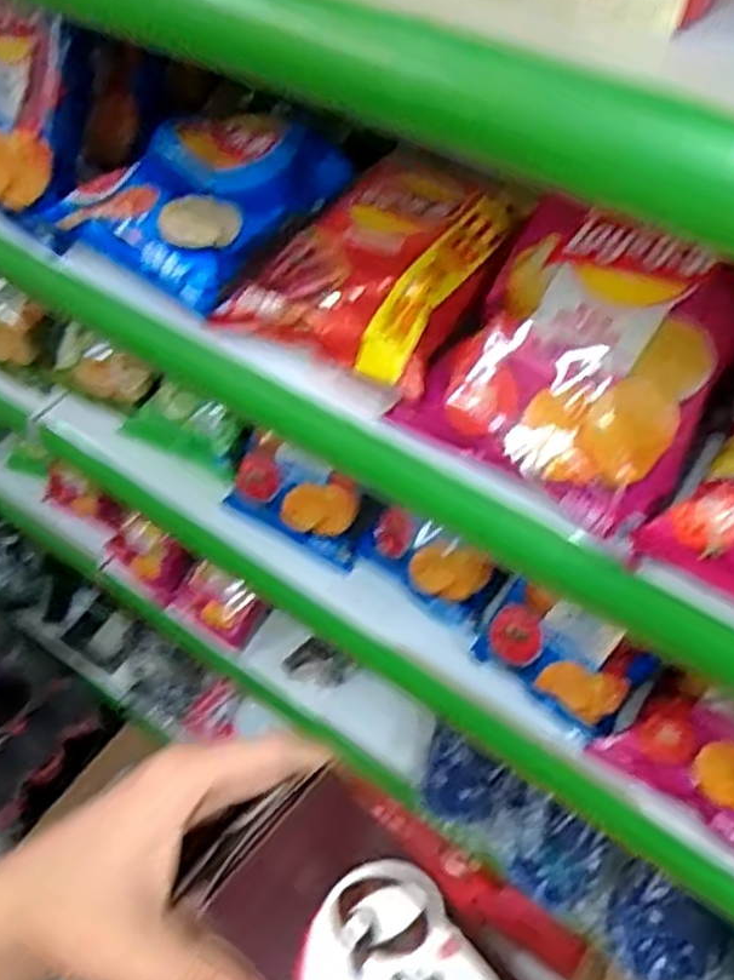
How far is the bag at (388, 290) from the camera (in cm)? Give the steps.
Endpoints: (428, 156), (315, 359)
True size ≈ 15.1 cm
Size in pixels = √((428 - 315)² + (359 - 156)²) = 232 px
Focal length ≈ 830 px
Depth = focal length · true size / size in pixels = 830 · 15.1 / 232 = 54.0 cm
